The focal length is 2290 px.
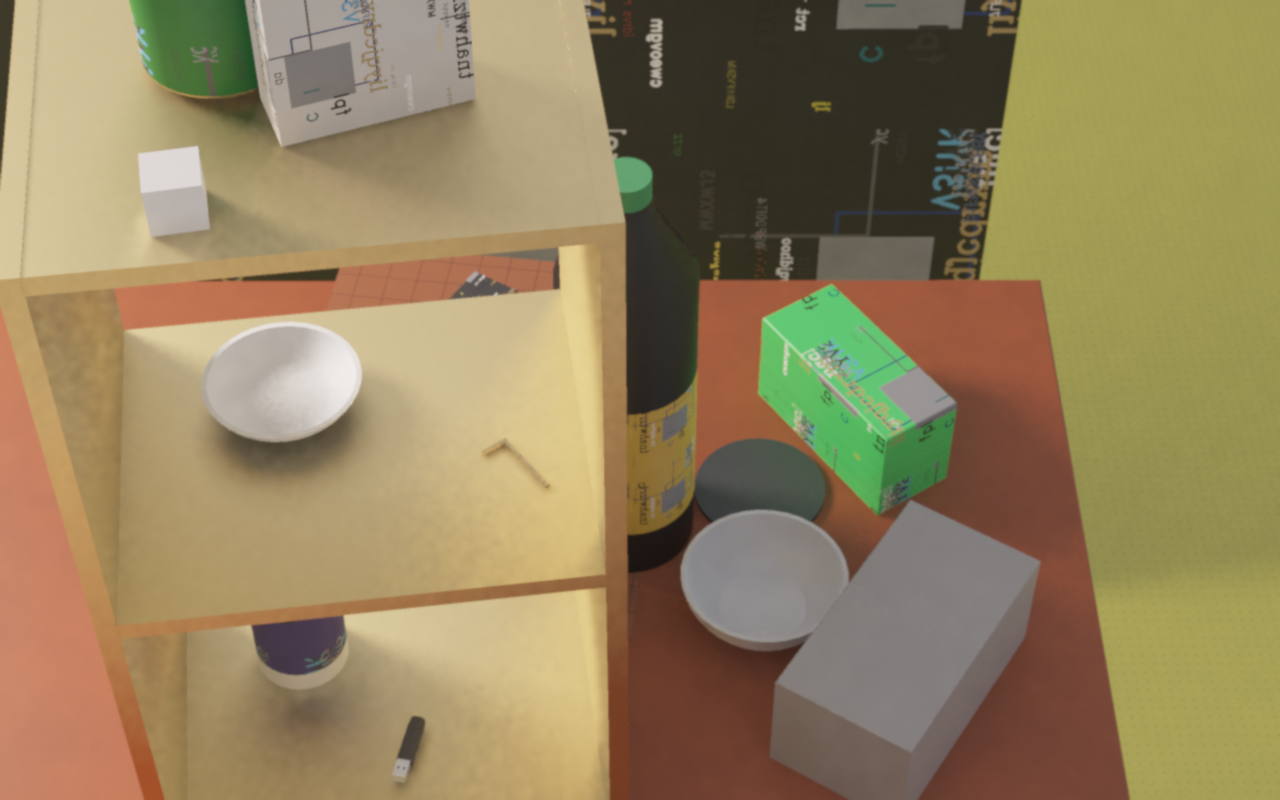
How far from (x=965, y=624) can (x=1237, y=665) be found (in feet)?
3.56

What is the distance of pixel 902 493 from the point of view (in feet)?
5.06

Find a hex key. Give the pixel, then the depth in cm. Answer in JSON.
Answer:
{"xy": [518, 457], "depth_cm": 123.3}

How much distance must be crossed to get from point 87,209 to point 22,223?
1.12 inches

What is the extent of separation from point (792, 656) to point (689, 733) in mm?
89

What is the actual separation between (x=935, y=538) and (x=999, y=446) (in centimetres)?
17.9

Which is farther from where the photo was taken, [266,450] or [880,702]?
[880,702]

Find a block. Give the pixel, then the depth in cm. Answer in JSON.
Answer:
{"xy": [173, 191], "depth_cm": 97.9}

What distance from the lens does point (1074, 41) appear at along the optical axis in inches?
120.65

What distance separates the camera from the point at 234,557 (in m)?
1.19

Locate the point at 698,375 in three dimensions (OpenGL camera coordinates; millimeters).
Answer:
(42, 17, -1631)

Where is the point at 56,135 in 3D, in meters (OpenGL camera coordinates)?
(-0.265, 0.120, -1.041)

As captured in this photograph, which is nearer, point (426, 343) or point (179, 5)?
point (179, 5)

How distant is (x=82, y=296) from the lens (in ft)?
3.78

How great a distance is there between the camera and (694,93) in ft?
6.25

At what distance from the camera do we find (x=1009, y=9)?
6.048 ft

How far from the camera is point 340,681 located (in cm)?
143.6

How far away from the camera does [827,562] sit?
4.873ft

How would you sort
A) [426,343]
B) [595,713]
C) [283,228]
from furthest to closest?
1. [595,713]
2. [426,343]
3. [283,228]
